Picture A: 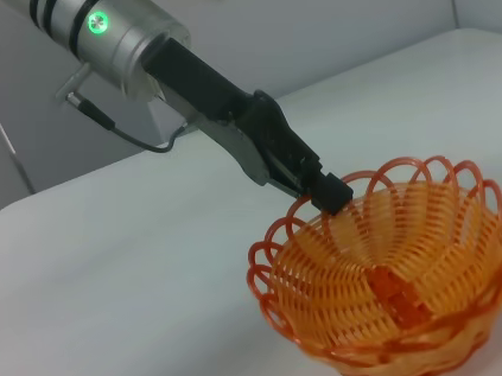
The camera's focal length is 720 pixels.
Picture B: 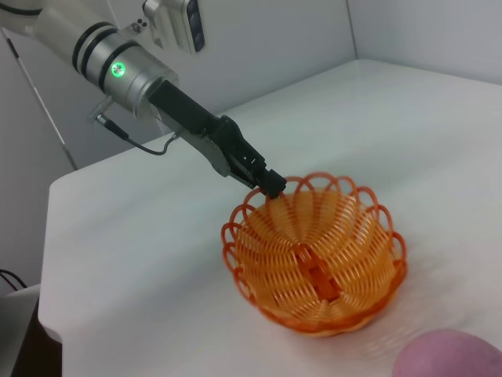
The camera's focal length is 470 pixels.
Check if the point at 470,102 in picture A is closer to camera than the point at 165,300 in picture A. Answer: Nope.
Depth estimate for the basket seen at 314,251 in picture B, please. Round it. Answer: 0.39 metres.
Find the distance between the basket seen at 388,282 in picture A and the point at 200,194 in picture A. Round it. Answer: 0.29 metres.
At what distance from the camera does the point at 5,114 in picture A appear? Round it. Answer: 1.14 metres.
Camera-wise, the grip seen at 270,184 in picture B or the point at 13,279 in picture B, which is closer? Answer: The grip seen at 270,184 in picture B.
